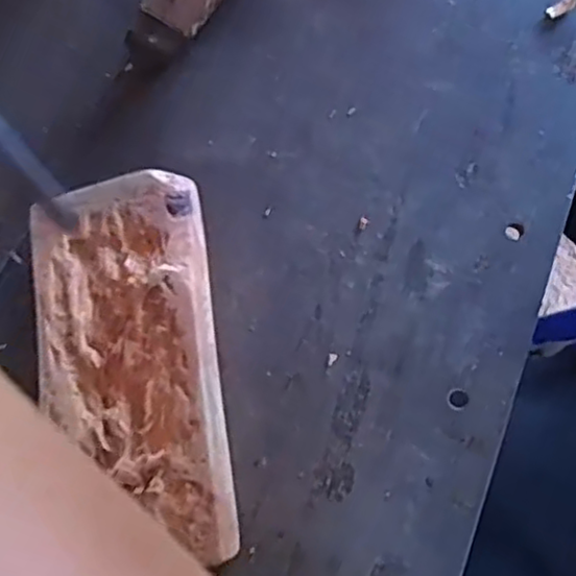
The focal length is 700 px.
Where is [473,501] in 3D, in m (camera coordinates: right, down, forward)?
(0.068, 0.077, 0.260)

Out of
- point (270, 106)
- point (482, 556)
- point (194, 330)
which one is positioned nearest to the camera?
point (194, 330)

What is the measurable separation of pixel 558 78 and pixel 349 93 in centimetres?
9.0

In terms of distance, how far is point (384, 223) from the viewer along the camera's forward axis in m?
0.279

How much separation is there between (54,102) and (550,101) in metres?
0.210

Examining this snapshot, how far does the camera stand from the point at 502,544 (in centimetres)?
37.2

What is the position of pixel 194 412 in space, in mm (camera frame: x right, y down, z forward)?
(-30, 41, 252)

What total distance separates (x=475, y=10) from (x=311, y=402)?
180 millimetres

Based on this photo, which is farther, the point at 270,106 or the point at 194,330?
the point at 270,106

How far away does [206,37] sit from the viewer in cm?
29.8

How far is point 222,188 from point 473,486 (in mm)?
150

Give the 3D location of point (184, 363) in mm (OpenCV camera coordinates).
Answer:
(-35, 25, 255)

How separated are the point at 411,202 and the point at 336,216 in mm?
31

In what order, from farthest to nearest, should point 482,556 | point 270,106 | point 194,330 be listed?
point 482,556, point 270,106, point 194,330

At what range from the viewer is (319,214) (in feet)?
0.931

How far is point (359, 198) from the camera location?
0.925 feet

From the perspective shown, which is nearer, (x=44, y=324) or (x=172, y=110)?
(x=44, y=324)

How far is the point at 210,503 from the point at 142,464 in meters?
0.026

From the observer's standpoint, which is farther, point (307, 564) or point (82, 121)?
point (82, 121)

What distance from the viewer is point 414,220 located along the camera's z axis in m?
0.277

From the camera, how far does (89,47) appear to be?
0.313 metres

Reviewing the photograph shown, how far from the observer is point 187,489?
0.249 meters

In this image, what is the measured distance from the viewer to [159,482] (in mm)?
250
